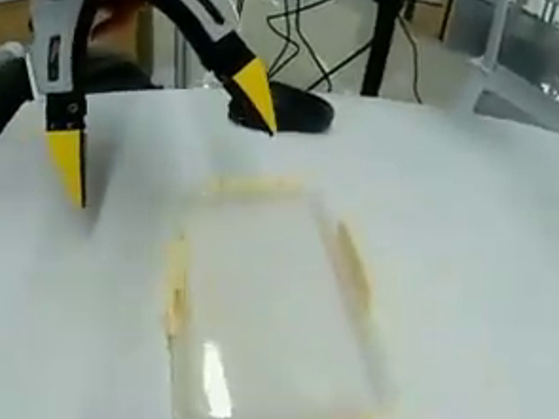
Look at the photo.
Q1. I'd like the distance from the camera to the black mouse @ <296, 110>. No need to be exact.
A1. ~37 centimeters

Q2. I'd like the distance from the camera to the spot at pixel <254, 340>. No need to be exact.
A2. ~20 centimeters

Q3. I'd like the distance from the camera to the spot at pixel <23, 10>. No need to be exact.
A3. ~127 centimeters

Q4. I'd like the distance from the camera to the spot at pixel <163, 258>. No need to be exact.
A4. ~24 centimeters

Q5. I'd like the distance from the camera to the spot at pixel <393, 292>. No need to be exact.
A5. ~24 centimeters

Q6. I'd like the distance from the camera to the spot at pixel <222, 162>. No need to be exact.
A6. ~33 centimeters

